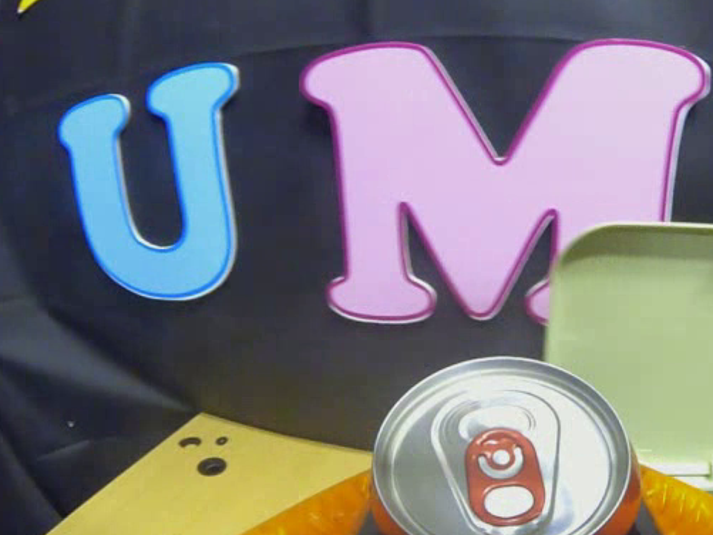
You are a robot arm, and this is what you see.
What's the distance from my viewpoint to the spot at pixel x=273, y=273?
[1] 79.5 in
[2] 39.7 in
[3] 9.9 in
[4] 19.8 in
[4]
How far does the camera sit from the pop can at x=504, y=470?
[1] 10.4 in
[2] 3.1 in
[3] 5.6 in
[2]
What is the depth value of the spot at pixel x=588, y=124?
[1] 2.0 in
[2] 6.6 in
[3] 12.1 in
[4] 3.6 in
[3]
Quick one: depth of the spot at pixel x=564, y=443?
[1] 3.0 in
[2] 1.4 in
[3] 6.5 in
[4] 0.7 in
[1]
